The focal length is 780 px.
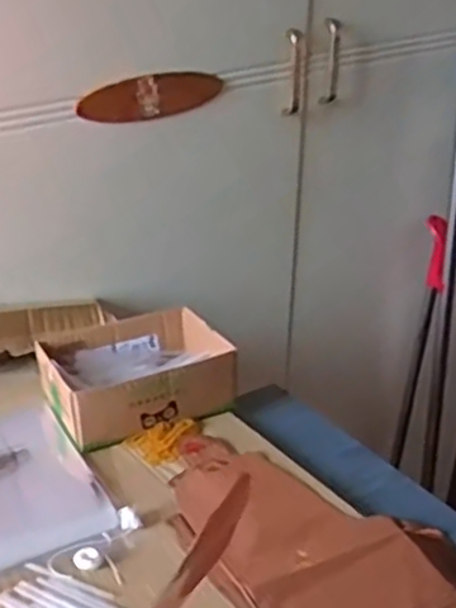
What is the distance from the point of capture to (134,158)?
1.059 m

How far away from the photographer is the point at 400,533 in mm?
682

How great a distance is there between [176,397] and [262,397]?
0.115 metres

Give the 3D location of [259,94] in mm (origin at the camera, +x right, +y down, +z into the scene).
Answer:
(37, -273, 1068)

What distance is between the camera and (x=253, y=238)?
117.4cm

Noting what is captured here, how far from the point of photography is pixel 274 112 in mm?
1086

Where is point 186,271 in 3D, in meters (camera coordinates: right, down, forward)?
(-0.063, -0.047, 1.164)

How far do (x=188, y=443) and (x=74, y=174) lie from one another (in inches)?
16.61

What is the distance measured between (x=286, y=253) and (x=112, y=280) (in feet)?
0.893

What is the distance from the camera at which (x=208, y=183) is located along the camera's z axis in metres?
1.122

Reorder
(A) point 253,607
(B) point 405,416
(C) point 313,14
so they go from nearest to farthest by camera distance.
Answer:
(A) point 253,607, (C) point 313,14, (B) point 405,416

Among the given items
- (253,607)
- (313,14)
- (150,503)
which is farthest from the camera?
(313,14)

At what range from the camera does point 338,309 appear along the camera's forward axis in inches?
56.36

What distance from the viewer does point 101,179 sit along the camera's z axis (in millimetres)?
1047

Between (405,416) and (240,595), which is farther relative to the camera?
(405,416)

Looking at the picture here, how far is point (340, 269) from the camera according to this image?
1.402 metres

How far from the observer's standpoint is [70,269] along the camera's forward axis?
1.069 meters

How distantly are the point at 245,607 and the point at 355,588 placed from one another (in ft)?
0.286

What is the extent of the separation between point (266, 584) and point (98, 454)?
0.245 meters

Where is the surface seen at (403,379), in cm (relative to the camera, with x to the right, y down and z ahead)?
(31.3, 13.9, 144.6)

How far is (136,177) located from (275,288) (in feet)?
0.935

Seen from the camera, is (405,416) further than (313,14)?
Yes
